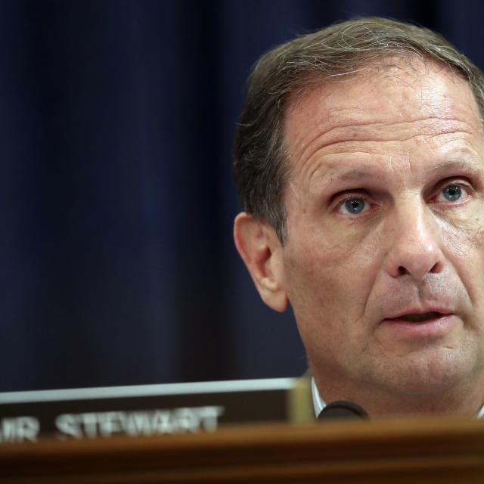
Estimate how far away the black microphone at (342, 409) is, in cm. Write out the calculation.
Opposite edges: (316, 416), (368, 415)
Real size across the view ~ 2.7 cm
Size in the image = sqrt((368 - 316)**2 + (416 - 415)**2) = 52 px
Focal length ~ 4160 px
Distance = focal length * real size / size in the image = 4160 * 2.7 / 52 = 216.0 cm
